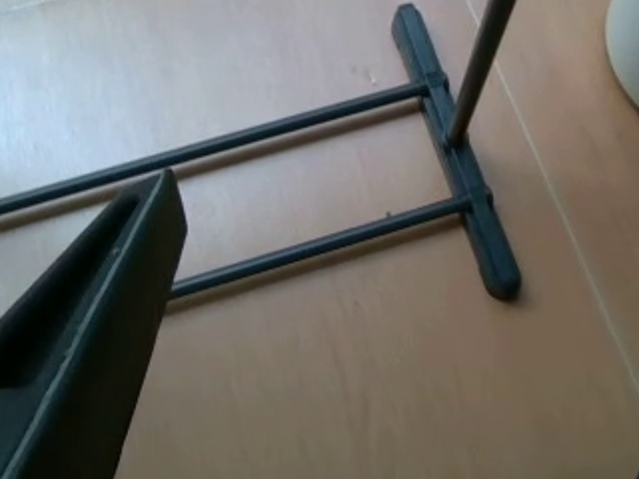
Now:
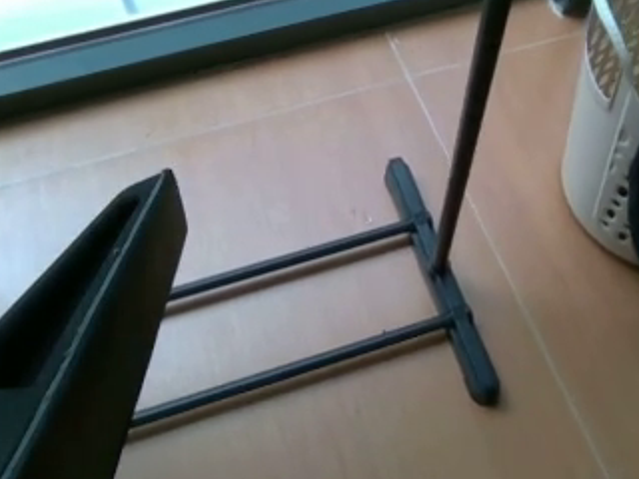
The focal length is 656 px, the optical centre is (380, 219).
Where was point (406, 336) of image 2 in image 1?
[414, 221]
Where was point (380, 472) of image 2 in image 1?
[376, 374]
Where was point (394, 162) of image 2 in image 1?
[404, 10]
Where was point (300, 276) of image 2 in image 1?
[285, 144]
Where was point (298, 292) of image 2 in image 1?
[282, 163]
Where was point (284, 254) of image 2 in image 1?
[266, 117]
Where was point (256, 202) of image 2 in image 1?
[234, 55]
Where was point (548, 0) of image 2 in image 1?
out of view
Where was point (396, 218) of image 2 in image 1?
[405, 79]
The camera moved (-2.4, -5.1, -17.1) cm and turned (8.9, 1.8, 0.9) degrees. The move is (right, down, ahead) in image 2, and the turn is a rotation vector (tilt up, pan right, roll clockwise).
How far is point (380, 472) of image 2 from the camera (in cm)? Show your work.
In image 1: (376, 374)
Lens distortion: small
With the camera's turn undone = (376, 374) rotated by (-8.9, -1.8, -0.9) degrees = (358, 487)
Parallax in x = 358 - 380 = -22 px
Pixels from centre = 358 - 380 = -22 px
Depth = (focal length × move right - pixels from centre × move ahead) / parallax = (656 × (-2.4) - (-22) × (-17.1)) / (-22) = (-1574.4 - 376.2) / (-22) = -1950.6 / (-22) = 88.7 cm
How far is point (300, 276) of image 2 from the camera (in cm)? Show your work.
In image 1: (285, 144)
Lens distortion: small
With the camera's turn undone = (285, 144) rotated by (-8.9, -1.8, -0.9) degrees = (264, 248)
Parallax in x = 264 - 300 = -36 px
Pixels from centre = 264 - 380 = -116 px
Depth = (focal length × move right - pixels from centre × move ahead) / parallax = (656 × (-2.4) - (-116) × (-17.1)) / (-36) = (-1574.4 - 1983.6) / (-36) = -3558 / (-36) = 98.8 cm
